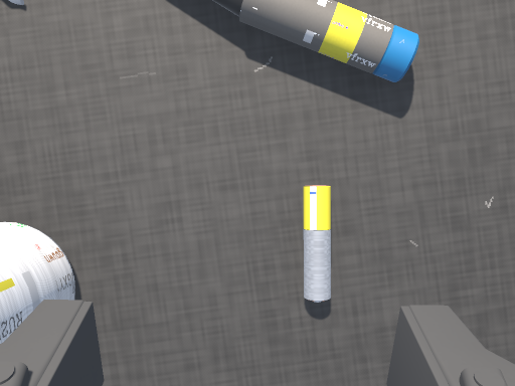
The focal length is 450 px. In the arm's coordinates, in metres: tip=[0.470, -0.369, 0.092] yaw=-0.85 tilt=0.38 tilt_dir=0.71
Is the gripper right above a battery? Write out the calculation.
Battery: at (317, 242)
Spot straight below the gripper: (247, 271)
Error right in the picture ≈ 0.027 m
Error up in the picture ≈ 0.014 m
Picture right, in the arm's axes = (cos(yaw), sin(yaw)) = (cos(-0.85), sin(-0.85)) = (0.660, -0.751)
Picture up, in the arm's axes = (-sin(yaw), cos(yaw)) = (0.751, 0.660)
Move = error right × picture right + error up × picture up = 0.027 × (0.660, -0.751) + 0.014 × (0.751, 0.660) = (0.028, -0.011) m
Target = tip + move = (0.470, -0.369) + (0.028, -0.011) = (0.498, -0.380) m
Distance to move = √(0.028² + (-0.011)²) = 0.030 m
Lined up (within 0.02 m)? 0.030 ≥ 0.02, so no
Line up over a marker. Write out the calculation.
Marker: at (333, 32)
Spot straight below the gripper: (247, 271)
Error right in the picture ≈ 0.030 m
Error up in the picture ≈ 0.090 m
Picture right, in the arm's axes = (cos(yaw), sin(yaw)) = (cos(-0.85), sin(-0.85)) = (0.660, -0.751)
Picture up, in the arm's axes = (-sin(yaw), cos(yaw)) = (0.751, 0.660)
Move = error right × picture right + error up × picture up = 0.030 × (0.660, -0.751) + 0.090 × (0.751, 0.660) = (0.087, 0.037) m
Target = tip + move = (0.470, -0.369) + (0.087, 0.037) = (0.557, -0.332) m
Distance to move = √(0.087² + 0.037²) = 0.095 m
Lined up before moving (within 0.02 m)? 0.095 ≥ 0.02, so no
